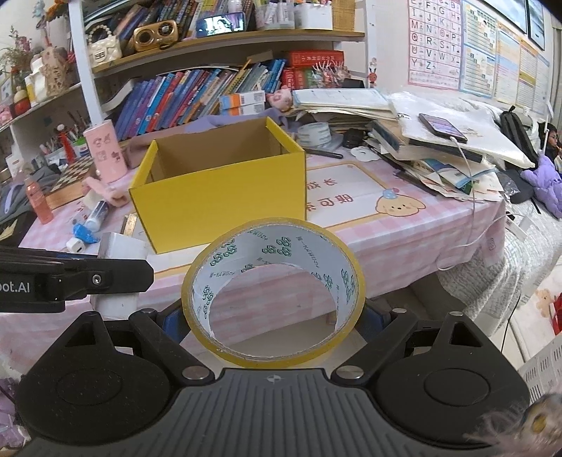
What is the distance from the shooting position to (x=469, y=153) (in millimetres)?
406

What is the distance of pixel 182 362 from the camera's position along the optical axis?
59 millimetres

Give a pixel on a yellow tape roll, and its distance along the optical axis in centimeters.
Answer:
(274, 292), 38.9 centimeters

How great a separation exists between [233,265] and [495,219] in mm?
643

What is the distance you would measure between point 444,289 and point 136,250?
37.65 inches

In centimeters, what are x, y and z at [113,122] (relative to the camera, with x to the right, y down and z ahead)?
(-56.1, -39.7, 74.7)

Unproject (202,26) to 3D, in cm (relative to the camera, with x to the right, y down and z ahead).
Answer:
(-21.6, -65.1, 61.0)

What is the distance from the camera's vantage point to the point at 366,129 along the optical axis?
0.66 metres

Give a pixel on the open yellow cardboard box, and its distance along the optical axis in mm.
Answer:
[218, 197], 351 mm

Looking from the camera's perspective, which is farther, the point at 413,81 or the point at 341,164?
the point at 413,81

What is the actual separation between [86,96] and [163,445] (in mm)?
918

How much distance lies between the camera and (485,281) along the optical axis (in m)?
0.56

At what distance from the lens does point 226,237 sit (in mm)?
131

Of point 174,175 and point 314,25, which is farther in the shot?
point 314,25

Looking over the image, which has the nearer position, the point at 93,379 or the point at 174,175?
the point at 93,379

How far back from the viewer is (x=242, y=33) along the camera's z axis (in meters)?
0.63

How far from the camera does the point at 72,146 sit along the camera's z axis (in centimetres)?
80.0

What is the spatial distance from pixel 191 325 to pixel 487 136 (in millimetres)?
662

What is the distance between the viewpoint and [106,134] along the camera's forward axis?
0.55 meters
